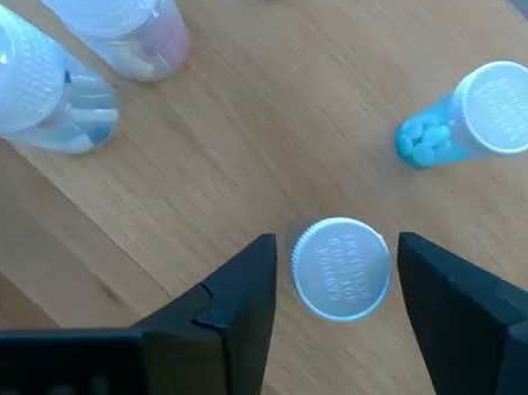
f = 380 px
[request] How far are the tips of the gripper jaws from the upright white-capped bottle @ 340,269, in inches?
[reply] 0.4 in
